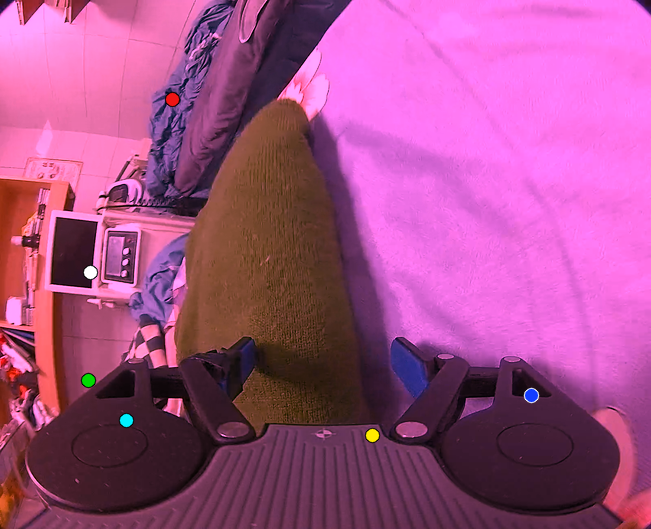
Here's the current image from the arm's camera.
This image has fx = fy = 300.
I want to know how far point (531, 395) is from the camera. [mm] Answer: 65 mm
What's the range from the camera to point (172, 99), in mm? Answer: 1068 mm
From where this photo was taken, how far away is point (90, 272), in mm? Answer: 911 mm
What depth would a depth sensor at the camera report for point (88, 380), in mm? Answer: 1038 mm
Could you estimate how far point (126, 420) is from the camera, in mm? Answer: 50 mm
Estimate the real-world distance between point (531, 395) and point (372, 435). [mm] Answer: 48 mm
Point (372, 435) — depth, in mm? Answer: 56 mm
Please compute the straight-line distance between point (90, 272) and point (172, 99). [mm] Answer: 805 mm
